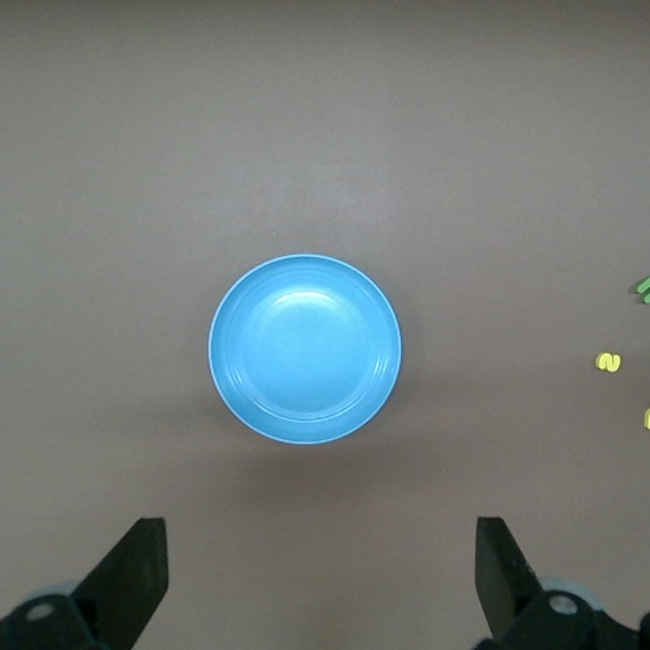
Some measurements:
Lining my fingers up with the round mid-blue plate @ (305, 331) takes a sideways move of 0.044 meters to the left.
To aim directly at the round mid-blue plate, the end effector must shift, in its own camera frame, up.
